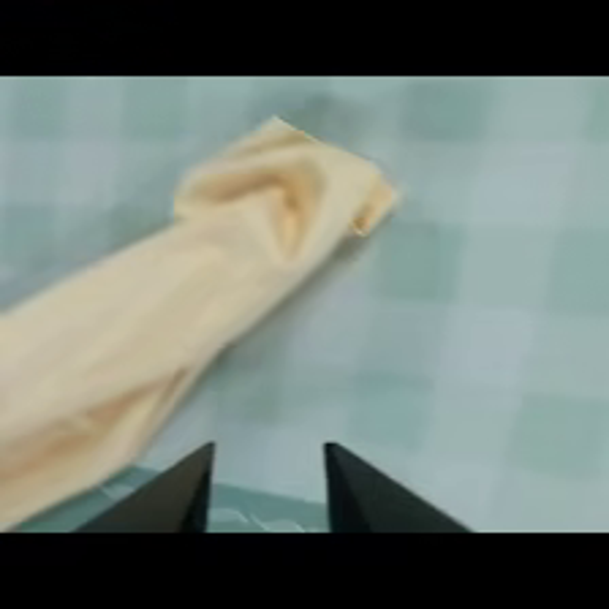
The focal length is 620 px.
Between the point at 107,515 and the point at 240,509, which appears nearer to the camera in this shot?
the point at 107,515

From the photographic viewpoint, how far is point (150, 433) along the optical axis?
14.44 inches

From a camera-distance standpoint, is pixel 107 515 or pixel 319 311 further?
pixel 319 311

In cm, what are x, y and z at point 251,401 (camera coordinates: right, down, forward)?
(-0.7, 3.5, 34.8)

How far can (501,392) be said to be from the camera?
11.73 inches

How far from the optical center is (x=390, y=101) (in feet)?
0.975

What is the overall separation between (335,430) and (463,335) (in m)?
0.083

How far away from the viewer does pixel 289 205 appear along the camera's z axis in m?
0.298

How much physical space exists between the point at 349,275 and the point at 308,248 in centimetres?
3.0

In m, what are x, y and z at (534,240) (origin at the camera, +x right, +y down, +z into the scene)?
(0.122, -0.044, 0.283)

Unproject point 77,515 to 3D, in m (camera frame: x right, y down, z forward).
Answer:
(-0.122, 0.116, 0.408)

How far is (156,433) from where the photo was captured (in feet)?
1.228

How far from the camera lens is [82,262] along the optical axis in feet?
1.231

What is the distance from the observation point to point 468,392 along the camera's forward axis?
11.95 inches

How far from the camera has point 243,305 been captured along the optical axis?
0.319 meters

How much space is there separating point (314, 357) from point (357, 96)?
0.432 feet

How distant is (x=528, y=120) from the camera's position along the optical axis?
0.277 meters

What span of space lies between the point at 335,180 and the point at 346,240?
0.120ft

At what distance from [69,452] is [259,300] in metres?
0.151

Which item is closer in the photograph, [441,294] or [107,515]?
[107,515]

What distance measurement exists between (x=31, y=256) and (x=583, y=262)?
0.307 meters
